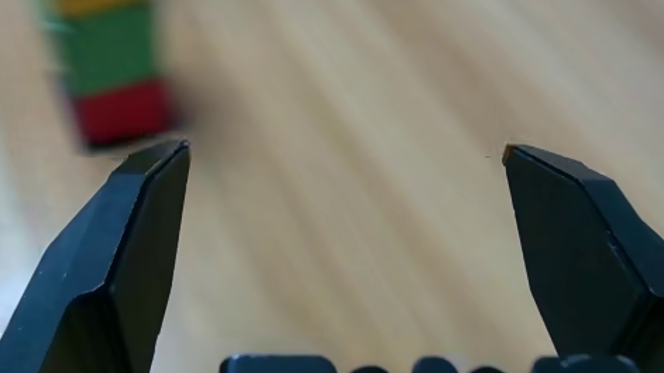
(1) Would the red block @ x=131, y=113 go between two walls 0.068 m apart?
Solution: yes
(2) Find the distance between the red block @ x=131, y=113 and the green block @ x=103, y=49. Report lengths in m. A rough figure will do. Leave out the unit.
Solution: 0.04
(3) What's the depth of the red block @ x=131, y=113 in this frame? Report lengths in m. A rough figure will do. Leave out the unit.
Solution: 0.24
